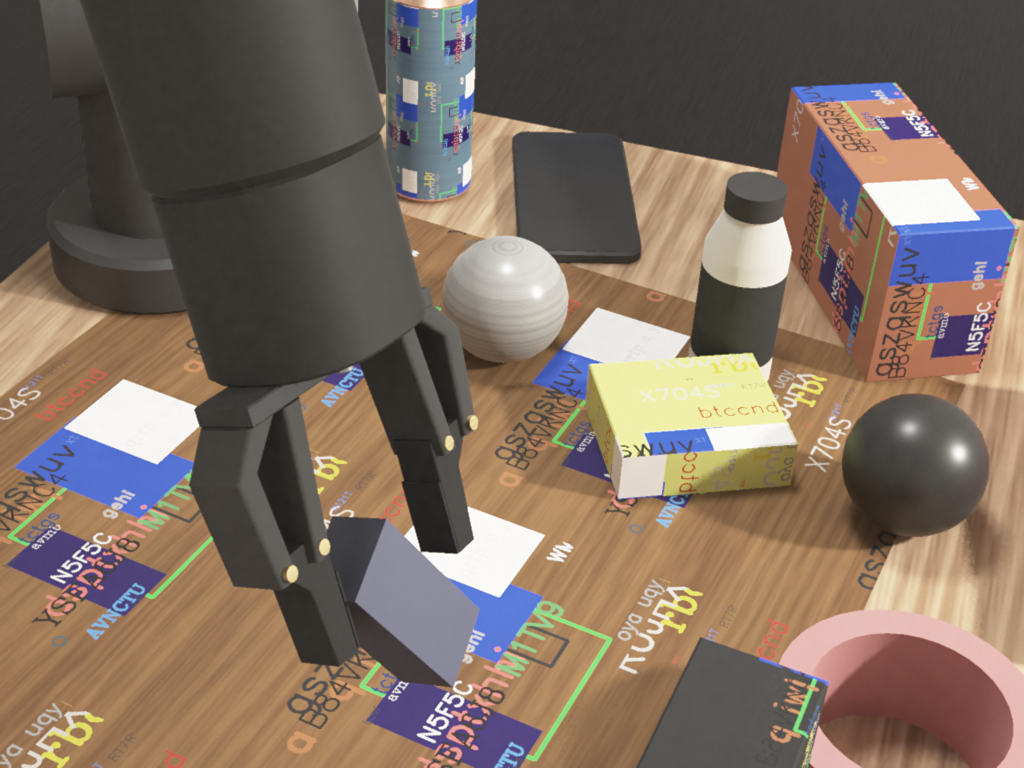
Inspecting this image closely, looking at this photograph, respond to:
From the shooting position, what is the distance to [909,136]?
86.0cm

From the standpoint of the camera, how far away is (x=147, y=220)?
0.840 m

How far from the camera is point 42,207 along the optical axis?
6.915 ft

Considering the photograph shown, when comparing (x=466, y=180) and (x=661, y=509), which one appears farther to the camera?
(x=466, y=180)

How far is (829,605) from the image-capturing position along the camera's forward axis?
2.274 feet

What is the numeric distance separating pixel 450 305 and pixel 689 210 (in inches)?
9.06

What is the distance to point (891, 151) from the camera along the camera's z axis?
33.26 inches

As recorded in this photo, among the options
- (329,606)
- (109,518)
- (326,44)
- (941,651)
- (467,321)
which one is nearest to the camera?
(326,44)

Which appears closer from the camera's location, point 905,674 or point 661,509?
point 905,674

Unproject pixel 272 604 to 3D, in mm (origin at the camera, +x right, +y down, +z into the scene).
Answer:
(-105, 96, 678)

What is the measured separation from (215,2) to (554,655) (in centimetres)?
36.1

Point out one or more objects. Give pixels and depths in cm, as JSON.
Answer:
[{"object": "phone", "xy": [575, 196], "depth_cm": 95.9}]

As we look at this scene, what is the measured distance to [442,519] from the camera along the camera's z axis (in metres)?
0.491

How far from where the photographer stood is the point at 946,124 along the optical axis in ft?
7.969

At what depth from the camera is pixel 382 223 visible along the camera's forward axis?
427 millimetres

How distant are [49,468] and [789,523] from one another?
1.162 feet

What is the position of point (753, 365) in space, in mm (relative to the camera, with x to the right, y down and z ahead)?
(123, -9, 791)

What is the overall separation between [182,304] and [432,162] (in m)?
0.185
